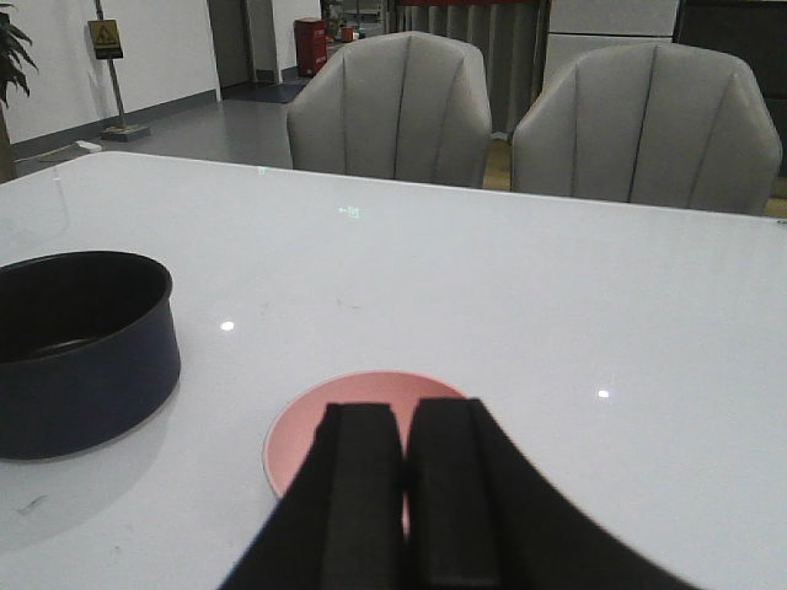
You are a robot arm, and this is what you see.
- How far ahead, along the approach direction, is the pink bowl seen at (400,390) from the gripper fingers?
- I'd say 25.7 cm.
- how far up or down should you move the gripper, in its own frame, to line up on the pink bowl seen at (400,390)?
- Move the gripper 14.0 cm down.
